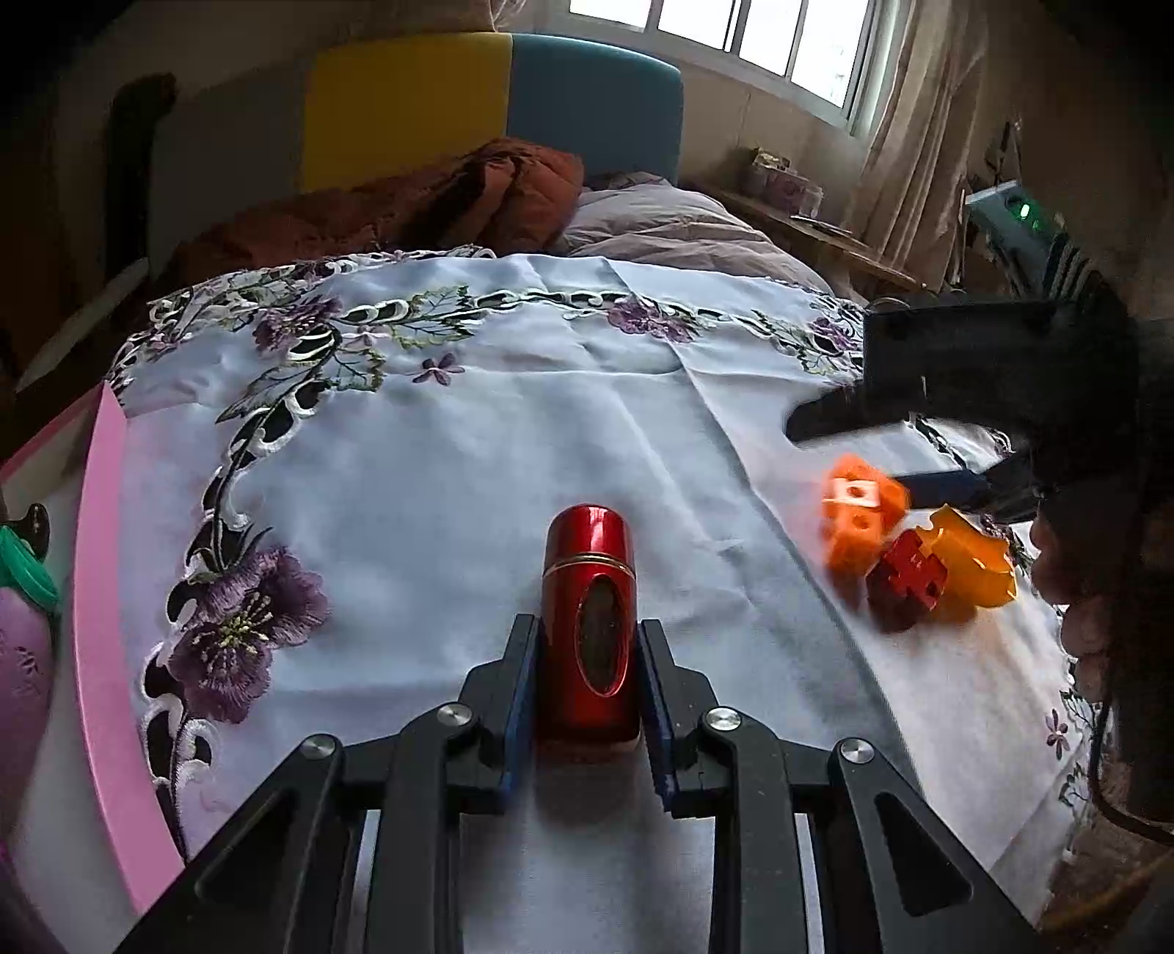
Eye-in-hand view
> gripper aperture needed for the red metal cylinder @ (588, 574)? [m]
Approx. 0.023 m
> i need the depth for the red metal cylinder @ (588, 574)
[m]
Approx. 0.117 m
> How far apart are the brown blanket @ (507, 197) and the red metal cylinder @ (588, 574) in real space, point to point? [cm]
Approx. 56.2 cm
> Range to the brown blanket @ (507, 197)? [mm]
Approx. 472 mm
